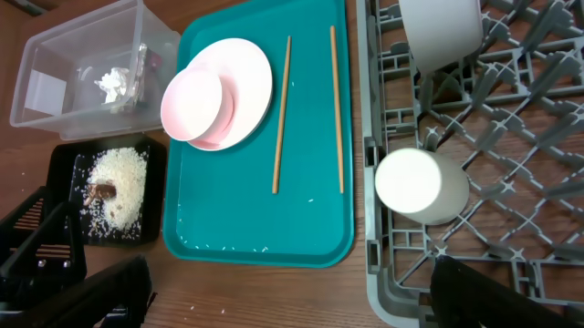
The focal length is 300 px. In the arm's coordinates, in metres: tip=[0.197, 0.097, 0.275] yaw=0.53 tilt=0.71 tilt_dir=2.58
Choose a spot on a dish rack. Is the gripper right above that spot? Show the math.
Dish rack: at (376, 264)
Spot straight below the gripper: (367, 238)
Offset right in the image ≈ 0.005 m
Offset up in the image ≈ -0.024 m
Image right, in the arm's axes = (cos(yaw), sin(yaw)) = (cos(0.53), sin(0.53)) = (0.863, 0.506)
Image up, in the arm's axes = (-sin(yaw), cos(yaw)) = (-0.506, 0.863)
Move = offset right * image right + offset up * image up = 0.005 * (0.863, 0.506) + (-0.024) * (-0.506, 0.863) = (0.016, -0.018) m
Goal = tip + move = (0.197, 0.097) + (0.016, -0.018) = (0.213, 0.079) m
Distance to move = sqrt(0.016^2 + (-0.018)^2) = 0.024 m
Lined up (within 0.02 m)? 0.024 >= 0.02, so no
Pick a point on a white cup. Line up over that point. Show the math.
White cup: at (422, 186)
Spot straight below the gripper: (367, 238)
Offset right in the image ≈ 0.047 m
Offset up in the image ≈ 0.044 m
Image right, in the arm's axes = (cos(yaw), sin(yaw)) = (cos(0.53), sin(0.53)) = (0.863, 0.506)
Image up, in the arm's axes = (-sin(yaw), cos(yaw)) = (-0.506, 0.863)
Move = offset right * image right + offset up * image up = 0.047 * (0.863, 0.506) + 0.044 * (-0.506, 0.863) = (0.018, 0.062) m
Goal = tip + move = (0.197, 0.097) + (0.018, 0.062) = (0.215, 0.159) m
Distance to move = sqrt(0.018^2 + 0.062^2) = 0.065 m
Already lined up (within 0.02 m)? 0.065 >= 0.02, so no
